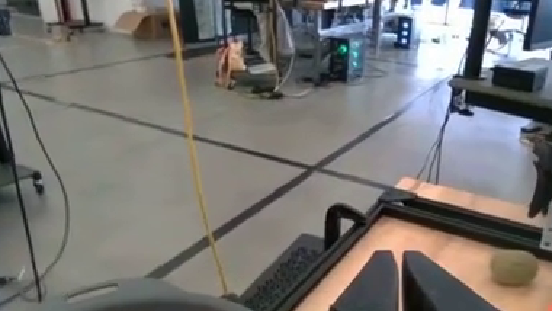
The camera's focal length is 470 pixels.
Between the surface at (x=439, y=237) and the surface at (x=16, y=144), the one that lies farther from the camera is the surface at (x=16, y=144).
The surface at (x=199, y=263) has a depth from the camera of 222 cm.
Ranking the surface at (x=487, y=63) and the surface at (x=346, y=116) by depth, the farther comes out as the surface at (x=346, y=116).
The 3D distance between the surface at (x=199, y=263) and the surface at (x=137, y=157) comes to 138 cm.
Comparing the surface at (x=137, y=157) with the surface at (x=32, y=73), the object at greater depth is the surface at (x=32, y=73).
The 3D distance between the surface at (x=32, y=73) and the surface at (x=487, y=63) comes to 520 cm.
The estimated distance from the surface at (x=16, y=144) to the surface at (x=439, y=237) is 350 cm.
